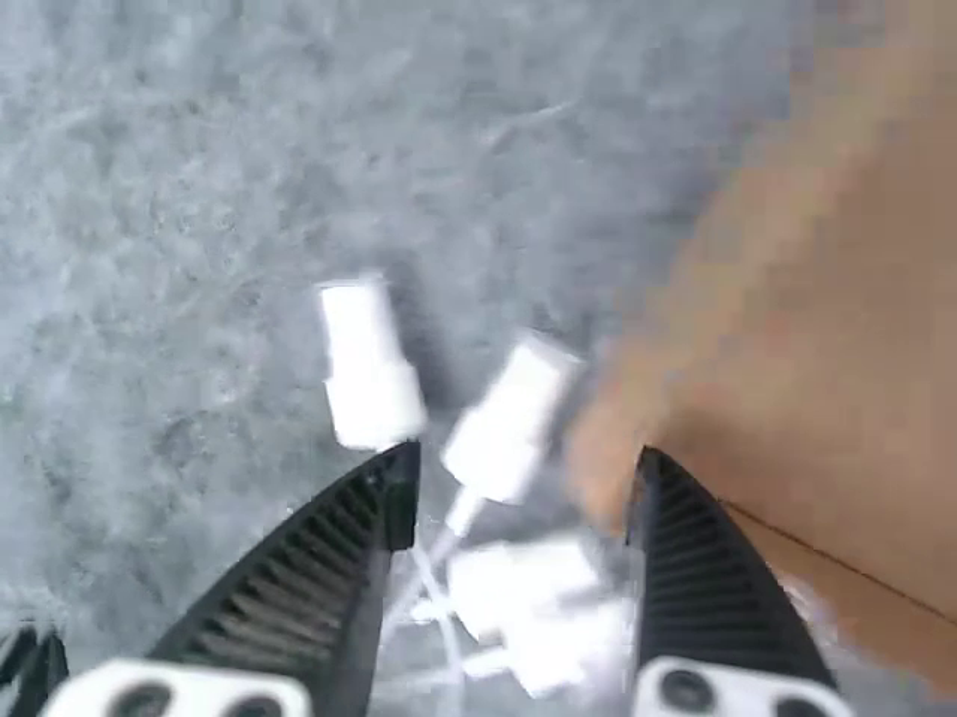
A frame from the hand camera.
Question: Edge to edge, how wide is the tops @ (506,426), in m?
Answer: 0.021 m

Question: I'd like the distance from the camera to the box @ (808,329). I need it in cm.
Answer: 18.6 cm

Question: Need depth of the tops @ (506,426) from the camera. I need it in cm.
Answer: 18.6 cm

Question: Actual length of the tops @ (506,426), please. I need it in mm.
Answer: 48 mm

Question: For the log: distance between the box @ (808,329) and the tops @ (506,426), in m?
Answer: 0.087 m

